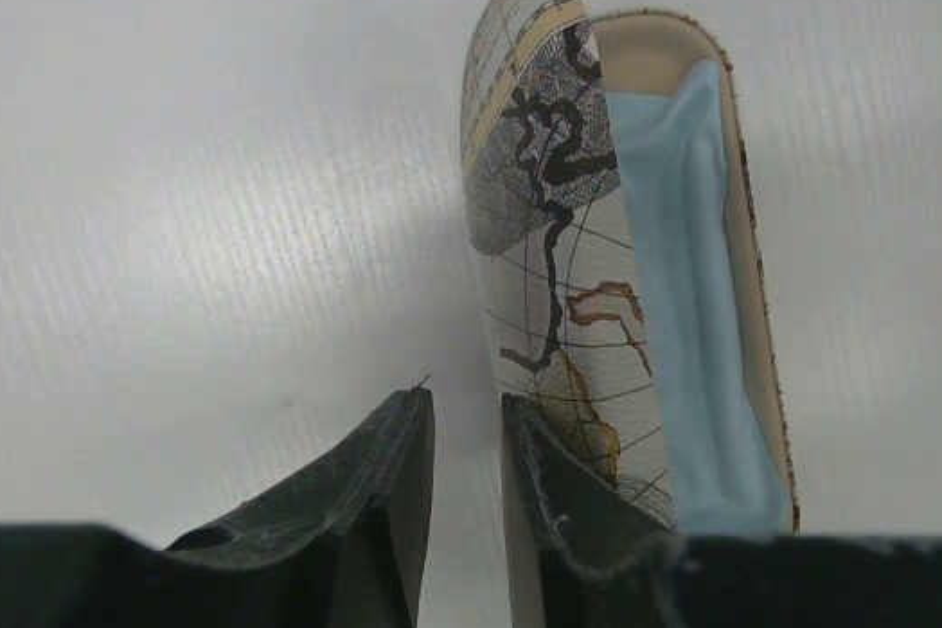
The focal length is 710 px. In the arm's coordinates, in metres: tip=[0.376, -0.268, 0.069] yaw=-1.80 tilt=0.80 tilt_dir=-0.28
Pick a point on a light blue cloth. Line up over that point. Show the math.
Light blue cloth: at (669, 135)
Where the gripper would land: (465, 369)
Offset right in the picture ≈ 0.049 m
Offset up in the picture ≈ 0.062 m
Picture right, in the arm's axes = (cos(yaw), sin(yaw)) = (cos(-1.80), sin(-1.80)) = (-0.227, -0.974)
Picture up, in the arm's axes = (-sin(yaw), cos(yaw)) = (0.974, -0.227)
Move = offset right * picture right + offset up * picture up = 0.049 * (-0.227, -0.974) + 0.062 * (0.974, -0.227) = (0.049, -0.062) m
Target = tip + move = (0.376, -0.268) + (0.049, -0.062) = (0.425, -0.330) m
Length of the move = sqrt(0.049^2 + (-0.062)^2) = 0.079 m
Already lined up (within 0.02 m)? 0.079 >= 0.02, so no
